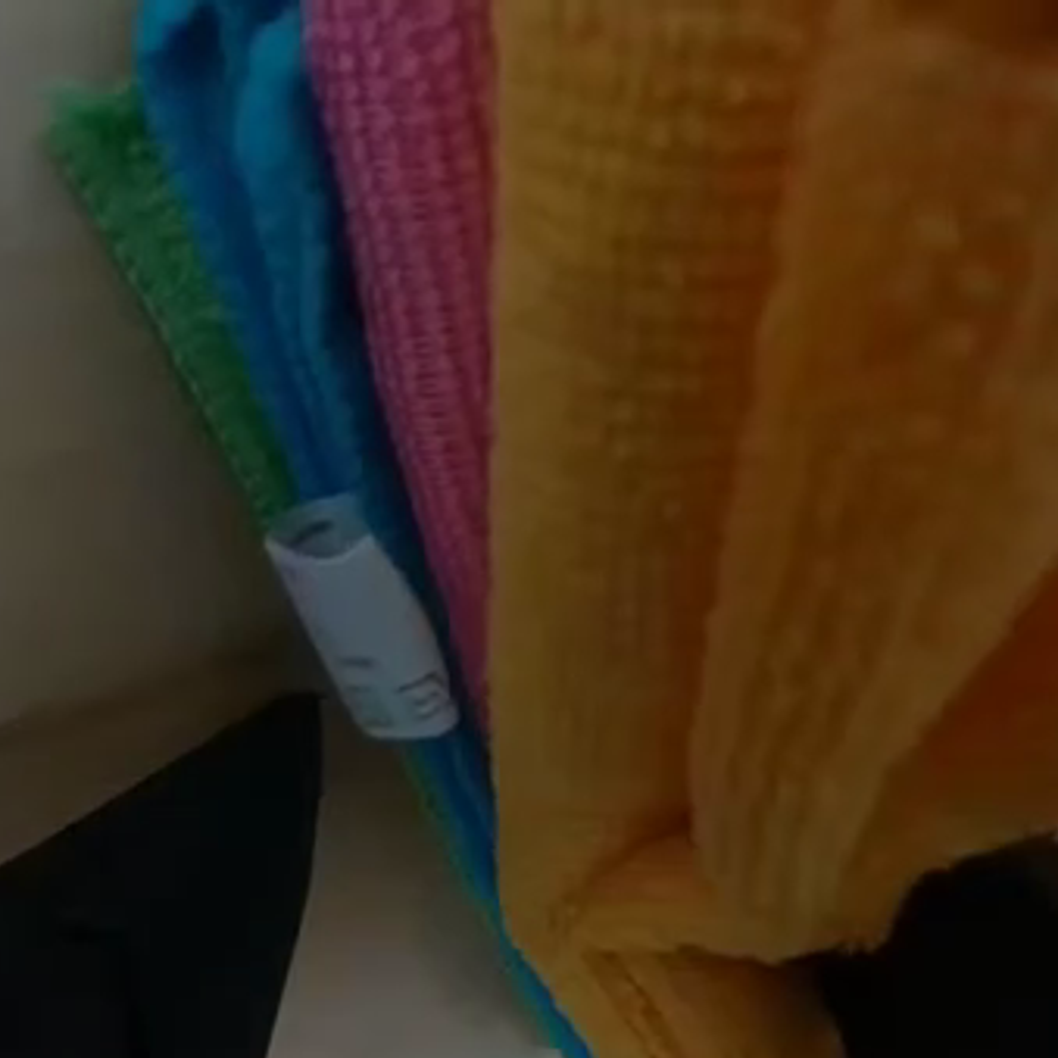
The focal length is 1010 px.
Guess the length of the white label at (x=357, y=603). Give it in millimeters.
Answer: 24 mm
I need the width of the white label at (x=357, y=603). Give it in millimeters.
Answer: 10 mm
